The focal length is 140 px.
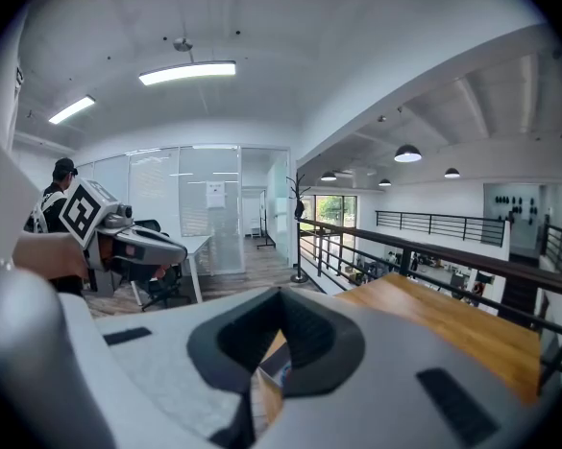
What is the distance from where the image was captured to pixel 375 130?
11.202 feet

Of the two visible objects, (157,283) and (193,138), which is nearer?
(157,283)

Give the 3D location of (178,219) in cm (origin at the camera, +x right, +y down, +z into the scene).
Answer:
(-176.2, -7.8, 220.8)

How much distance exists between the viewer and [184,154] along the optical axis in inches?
82.49

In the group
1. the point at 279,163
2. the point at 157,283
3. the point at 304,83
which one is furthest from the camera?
the point at 279,163

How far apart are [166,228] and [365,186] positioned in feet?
19.306

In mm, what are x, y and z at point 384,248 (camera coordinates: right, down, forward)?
(5407, 1275, 6593)

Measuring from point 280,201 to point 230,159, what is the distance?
132.2cm

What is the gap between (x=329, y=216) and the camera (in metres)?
6.758

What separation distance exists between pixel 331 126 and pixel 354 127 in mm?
310

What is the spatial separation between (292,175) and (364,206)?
570.1cm

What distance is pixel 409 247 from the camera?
2.754ft

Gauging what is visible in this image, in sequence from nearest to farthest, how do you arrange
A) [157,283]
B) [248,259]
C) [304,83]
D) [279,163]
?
1. [157,283]
2. [304,83]
3. [279,163]
4. [248,259]

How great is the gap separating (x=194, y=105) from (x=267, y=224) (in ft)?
11.396

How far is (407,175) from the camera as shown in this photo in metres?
4.870

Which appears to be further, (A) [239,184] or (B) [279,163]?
(B) [279,163]

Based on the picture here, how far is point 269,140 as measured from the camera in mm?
2400

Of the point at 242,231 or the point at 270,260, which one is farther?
the point at 270,260

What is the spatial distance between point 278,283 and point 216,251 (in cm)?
120.6

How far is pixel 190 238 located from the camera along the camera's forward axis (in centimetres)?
217.4

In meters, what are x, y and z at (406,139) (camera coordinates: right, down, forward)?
(4.045, -2.707, 3.340)

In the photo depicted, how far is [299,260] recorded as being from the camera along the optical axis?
228.9 centimetres

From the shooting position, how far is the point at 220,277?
7.816 ft
